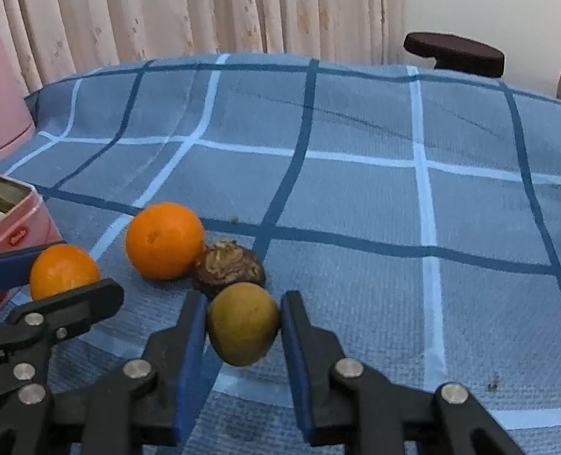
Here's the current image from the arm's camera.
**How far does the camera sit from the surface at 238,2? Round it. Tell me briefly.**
Maybe 46 inches.

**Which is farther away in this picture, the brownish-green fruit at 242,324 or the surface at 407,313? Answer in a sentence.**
The surface at 407,313 is the farther one.

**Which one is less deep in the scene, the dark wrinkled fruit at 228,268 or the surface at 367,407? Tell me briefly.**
The surface at 367,407, it seems.

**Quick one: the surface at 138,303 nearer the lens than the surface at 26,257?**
no

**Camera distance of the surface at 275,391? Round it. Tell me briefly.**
About 6 inches.

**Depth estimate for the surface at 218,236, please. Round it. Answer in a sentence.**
The camera is 9 inches from the surface at 218,236.

